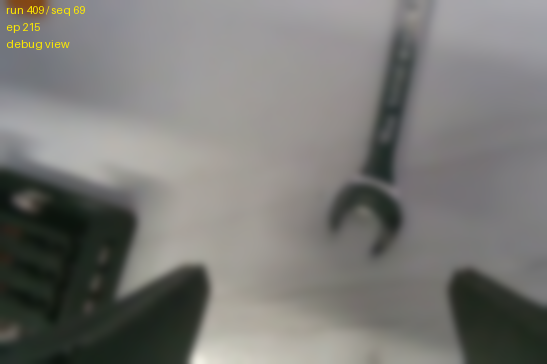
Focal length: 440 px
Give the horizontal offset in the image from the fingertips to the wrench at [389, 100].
2.8 centimetres to the right

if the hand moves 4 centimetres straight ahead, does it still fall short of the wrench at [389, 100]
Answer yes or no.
Yes

